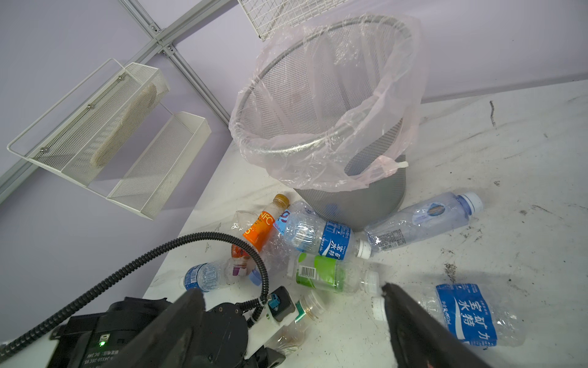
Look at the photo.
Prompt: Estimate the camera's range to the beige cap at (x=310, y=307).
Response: 14.4 inches

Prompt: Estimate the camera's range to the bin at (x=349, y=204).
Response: 13.3 inches

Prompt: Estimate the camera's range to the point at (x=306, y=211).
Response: 18.2 inches

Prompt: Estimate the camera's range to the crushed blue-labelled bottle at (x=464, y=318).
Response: 9.9 inches

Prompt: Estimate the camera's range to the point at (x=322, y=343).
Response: 14.0 inches

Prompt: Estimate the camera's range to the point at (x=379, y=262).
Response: 15.1 inches

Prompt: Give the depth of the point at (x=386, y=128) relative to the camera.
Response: 7.4 inches

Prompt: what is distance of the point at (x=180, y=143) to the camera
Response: 28.2 inches

